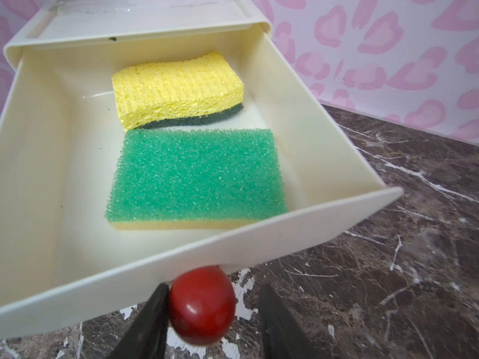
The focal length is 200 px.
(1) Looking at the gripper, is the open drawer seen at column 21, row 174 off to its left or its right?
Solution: left
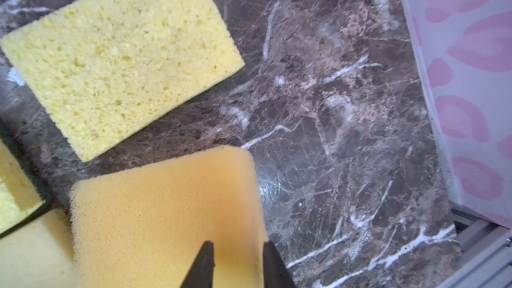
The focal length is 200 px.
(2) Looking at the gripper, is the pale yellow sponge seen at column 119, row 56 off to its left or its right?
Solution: left
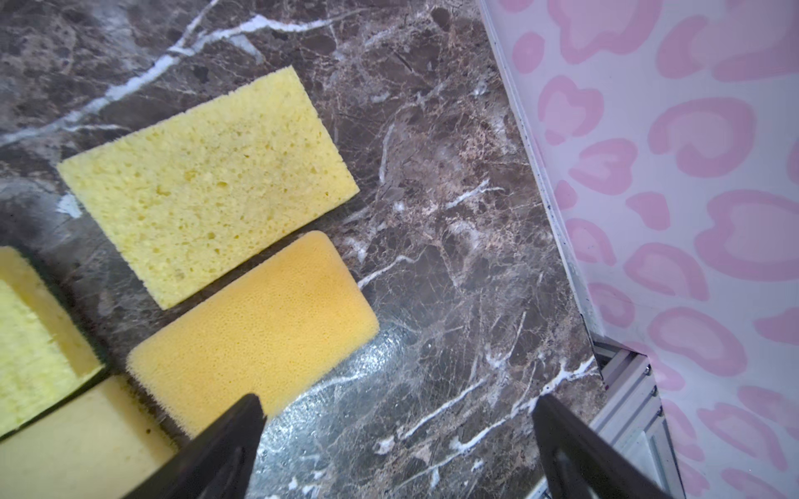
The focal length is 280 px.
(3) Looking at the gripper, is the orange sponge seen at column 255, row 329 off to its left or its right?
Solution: left
